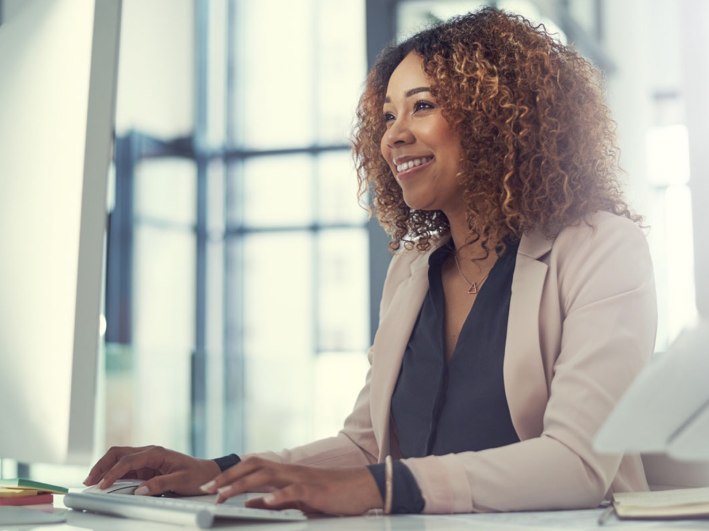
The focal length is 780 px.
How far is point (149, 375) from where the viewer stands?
19.6 feet

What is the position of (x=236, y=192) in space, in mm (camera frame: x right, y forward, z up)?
(-1010, 6707, 621)

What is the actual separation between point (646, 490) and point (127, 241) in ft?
16.6

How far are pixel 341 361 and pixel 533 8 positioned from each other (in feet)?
9.86

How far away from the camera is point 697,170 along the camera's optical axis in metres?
0.74

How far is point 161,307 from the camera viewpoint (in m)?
6.23

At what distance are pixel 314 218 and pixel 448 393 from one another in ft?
16.6

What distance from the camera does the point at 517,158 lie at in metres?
1.54

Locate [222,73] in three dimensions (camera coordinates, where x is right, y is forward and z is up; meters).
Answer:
(-1.15, 6.89, 1.69)

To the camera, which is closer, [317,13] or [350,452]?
[350,452]

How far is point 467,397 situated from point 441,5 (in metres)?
4.58

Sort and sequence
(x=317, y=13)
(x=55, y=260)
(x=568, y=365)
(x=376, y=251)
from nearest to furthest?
1. (x=55, y=260)
2. (x=568, y=365)
3. (x=376, y=251)
4. (x=317, y=13)

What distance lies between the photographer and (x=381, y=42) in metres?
5.30

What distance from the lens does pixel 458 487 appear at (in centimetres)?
92

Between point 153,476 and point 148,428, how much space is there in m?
4.93

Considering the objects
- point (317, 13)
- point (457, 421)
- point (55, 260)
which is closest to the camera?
point (55, 260)

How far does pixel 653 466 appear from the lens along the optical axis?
4.20 feet

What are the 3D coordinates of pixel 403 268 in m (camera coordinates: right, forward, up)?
(0.11, 1.73, -0.01)

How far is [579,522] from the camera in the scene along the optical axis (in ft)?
2.67

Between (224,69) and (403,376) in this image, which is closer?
(403,376)

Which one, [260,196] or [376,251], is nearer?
[376,251]

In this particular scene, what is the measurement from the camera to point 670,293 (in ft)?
17.0

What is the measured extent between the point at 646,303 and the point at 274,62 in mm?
5905
